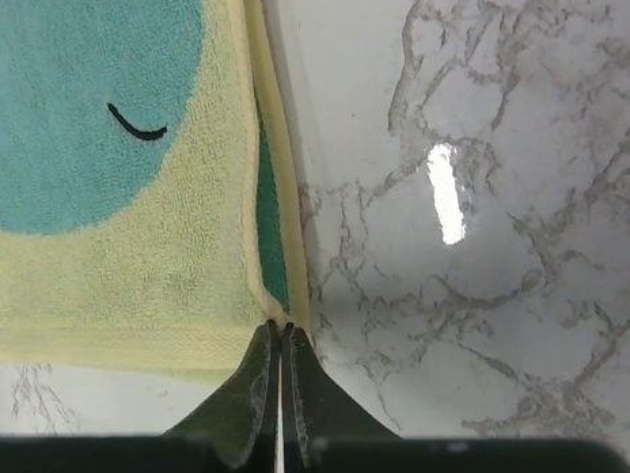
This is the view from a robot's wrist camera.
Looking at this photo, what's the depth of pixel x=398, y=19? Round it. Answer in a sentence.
In camera coordinates, pixel x=398, y=19 has a depth of 12 cm.

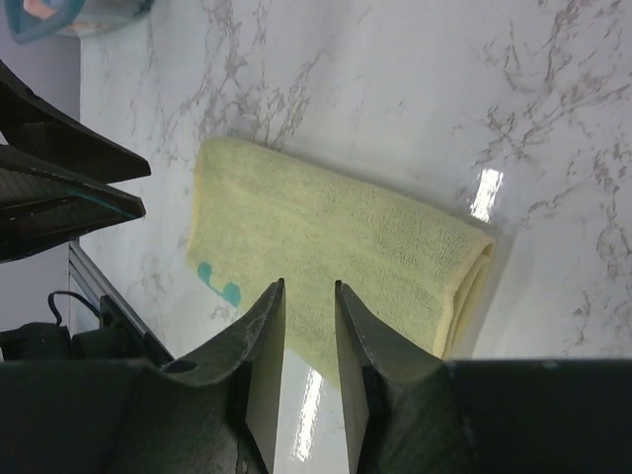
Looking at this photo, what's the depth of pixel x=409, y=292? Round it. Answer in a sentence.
In camera coordinates, pixel x=409, y=292 has a depth of 21 cm.

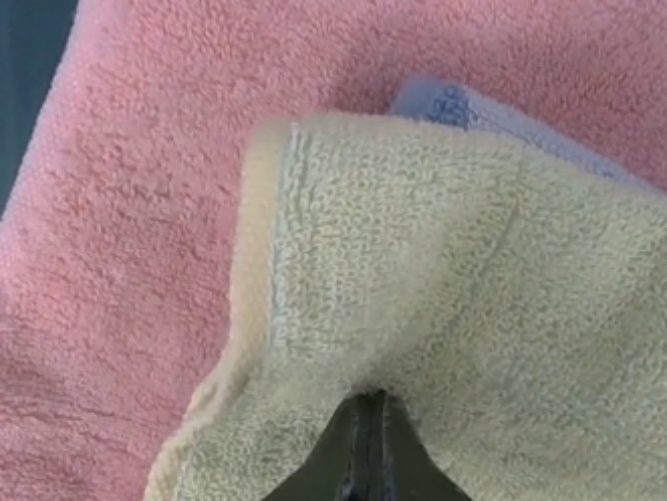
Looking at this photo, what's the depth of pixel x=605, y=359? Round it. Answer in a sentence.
In camera coordinates, pixel x=605, y=359 has a depth of 13 cm.

